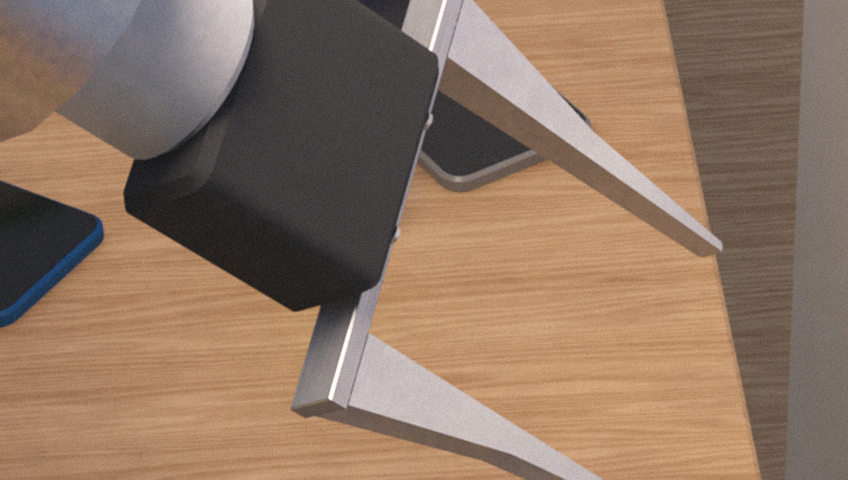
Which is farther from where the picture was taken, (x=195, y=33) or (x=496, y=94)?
(x=496, y=94)

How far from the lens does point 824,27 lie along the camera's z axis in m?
1.694

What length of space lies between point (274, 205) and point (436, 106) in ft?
1.756

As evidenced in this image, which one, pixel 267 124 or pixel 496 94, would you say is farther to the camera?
pixel 496 94

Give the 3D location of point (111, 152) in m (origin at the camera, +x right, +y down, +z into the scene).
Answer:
(-0.132, -0.037, 1.254)

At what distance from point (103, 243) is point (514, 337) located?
179 millimetres

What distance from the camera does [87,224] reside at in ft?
3.943

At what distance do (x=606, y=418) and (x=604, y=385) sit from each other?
0.019 m

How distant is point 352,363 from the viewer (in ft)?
2.436

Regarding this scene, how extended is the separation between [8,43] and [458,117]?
584 mm

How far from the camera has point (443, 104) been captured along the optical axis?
4.119ft

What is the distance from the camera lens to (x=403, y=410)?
29.59 inches

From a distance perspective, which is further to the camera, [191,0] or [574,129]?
[574,129]

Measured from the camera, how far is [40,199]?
1.216 metres

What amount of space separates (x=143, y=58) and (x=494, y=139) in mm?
539

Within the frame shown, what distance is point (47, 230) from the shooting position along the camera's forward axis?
1.200 meters

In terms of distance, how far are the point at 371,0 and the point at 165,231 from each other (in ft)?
1.944

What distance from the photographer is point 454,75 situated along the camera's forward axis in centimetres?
79.2

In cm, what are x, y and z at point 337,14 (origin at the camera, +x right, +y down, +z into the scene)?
(-2.2, -5.7, 74.8)

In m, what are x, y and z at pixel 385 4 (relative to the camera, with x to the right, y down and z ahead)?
(-0.017, -0.105, 1.317)

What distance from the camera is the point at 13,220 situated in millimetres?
1206
